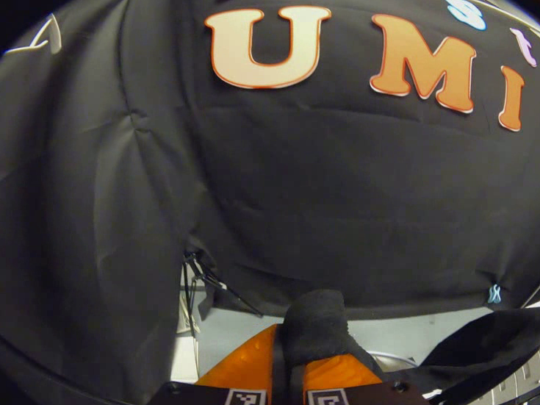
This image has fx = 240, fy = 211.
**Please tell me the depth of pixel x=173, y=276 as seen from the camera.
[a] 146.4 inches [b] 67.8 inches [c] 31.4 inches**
c

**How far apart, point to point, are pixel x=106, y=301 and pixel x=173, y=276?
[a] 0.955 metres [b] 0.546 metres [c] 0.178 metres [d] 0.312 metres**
d

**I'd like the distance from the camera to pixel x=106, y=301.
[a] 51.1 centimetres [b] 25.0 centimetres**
a

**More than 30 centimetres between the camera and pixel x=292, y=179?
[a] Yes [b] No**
a

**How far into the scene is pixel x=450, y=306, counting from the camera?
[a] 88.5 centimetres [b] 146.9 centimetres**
a

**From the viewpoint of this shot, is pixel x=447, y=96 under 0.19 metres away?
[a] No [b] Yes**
a

